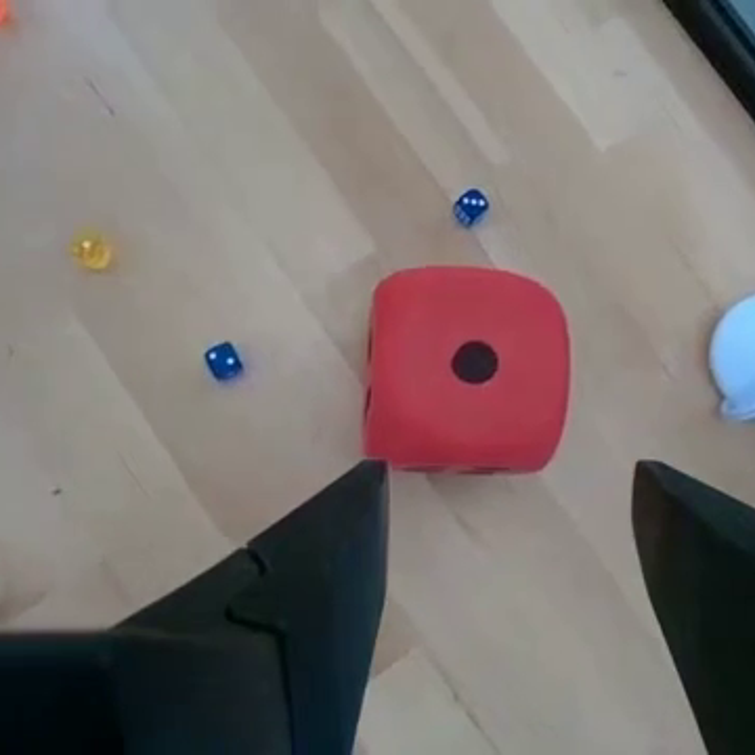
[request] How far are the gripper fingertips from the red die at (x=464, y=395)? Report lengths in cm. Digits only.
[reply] 15.5
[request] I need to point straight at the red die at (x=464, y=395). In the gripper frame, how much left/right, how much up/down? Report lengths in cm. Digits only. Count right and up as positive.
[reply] (-0.7, -4.5)
